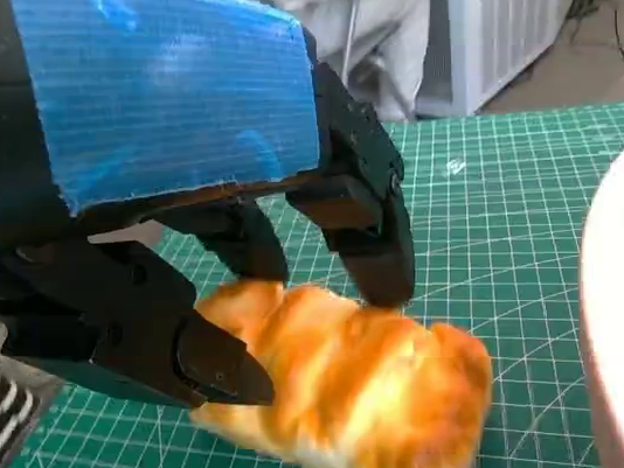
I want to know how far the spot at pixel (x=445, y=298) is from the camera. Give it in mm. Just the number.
206
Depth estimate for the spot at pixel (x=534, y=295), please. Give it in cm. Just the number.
19.5
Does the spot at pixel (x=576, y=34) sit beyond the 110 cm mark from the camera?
Yes.
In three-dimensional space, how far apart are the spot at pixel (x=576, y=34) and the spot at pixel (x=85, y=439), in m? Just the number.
2.209
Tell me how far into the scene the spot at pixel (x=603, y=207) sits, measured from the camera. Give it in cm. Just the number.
8.9
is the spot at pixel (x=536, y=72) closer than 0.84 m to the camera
No.
